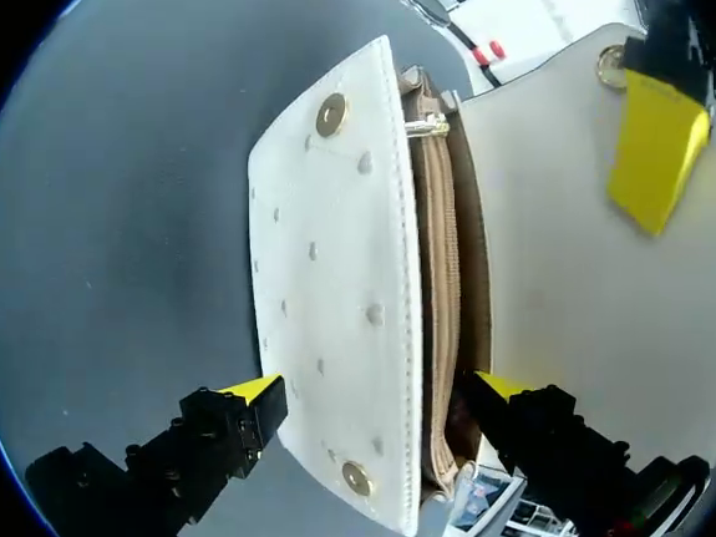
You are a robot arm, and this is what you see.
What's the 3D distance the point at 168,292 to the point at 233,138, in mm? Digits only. 119
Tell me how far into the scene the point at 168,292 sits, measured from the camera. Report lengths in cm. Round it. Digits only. 14
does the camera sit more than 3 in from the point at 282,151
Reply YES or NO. YES.
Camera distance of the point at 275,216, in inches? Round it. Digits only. 5
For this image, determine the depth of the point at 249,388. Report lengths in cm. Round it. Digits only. 9
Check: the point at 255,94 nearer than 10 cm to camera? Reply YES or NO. NO.
